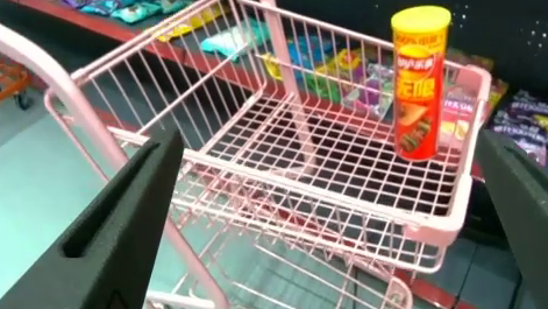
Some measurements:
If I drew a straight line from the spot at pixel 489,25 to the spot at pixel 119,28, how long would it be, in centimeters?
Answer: Best guess: 102.9 centimeters.
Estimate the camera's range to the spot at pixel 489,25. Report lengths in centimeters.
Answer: Depth: 80.5 centimeters.
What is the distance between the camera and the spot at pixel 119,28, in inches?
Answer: It's 47.1 inches away.
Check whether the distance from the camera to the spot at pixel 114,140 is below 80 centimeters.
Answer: yes
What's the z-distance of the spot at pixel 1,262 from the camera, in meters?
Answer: The spot at pixel 1,262 sits about 1.279 meters away.
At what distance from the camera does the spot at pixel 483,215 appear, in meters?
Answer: Estimated at 0.973 meters.
